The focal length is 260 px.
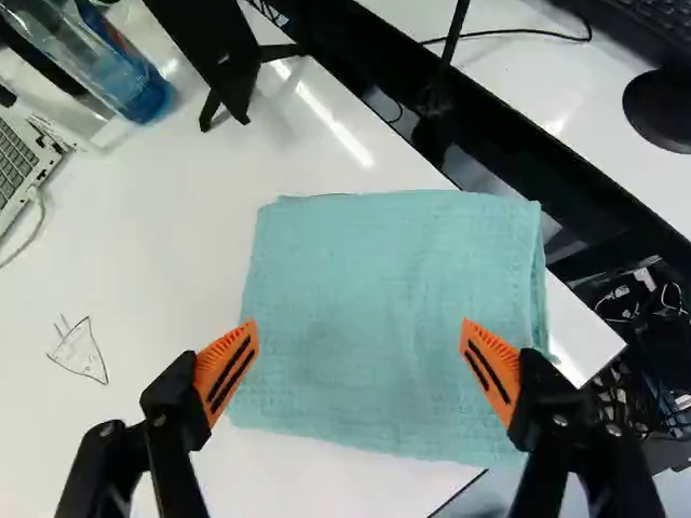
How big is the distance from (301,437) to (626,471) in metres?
0.203

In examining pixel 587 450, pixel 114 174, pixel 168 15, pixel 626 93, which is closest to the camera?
pixel 587 450

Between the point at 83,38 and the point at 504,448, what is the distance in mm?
505

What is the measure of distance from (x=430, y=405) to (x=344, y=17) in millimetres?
442

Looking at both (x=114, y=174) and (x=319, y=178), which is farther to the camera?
(x=114, y=174)

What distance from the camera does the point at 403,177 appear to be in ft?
0.828

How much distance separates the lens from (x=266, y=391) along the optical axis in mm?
215

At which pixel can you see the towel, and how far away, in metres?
(378,313), 0.210 metres

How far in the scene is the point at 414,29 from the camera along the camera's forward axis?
27.9 centimetres

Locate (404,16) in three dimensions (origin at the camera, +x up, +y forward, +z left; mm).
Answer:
(285, 285, -55)

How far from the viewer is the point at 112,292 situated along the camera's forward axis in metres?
0.272

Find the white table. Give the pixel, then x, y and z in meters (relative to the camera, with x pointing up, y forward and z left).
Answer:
(150, 260), at (0.009, 0.273, 0.219)

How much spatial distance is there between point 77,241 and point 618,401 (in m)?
1.118

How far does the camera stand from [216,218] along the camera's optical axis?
27.2 cm

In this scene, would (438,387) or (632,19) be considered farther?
(632,19)

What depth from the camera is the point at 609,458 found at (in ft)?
0.288

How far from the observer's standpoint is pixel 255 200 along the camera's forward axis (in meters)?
0.270

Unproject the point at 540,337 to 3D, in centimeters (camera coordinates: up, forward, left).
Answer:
(-5.0, 19.0, -13.7)

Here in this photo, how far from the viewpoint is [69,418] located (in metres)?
0.246
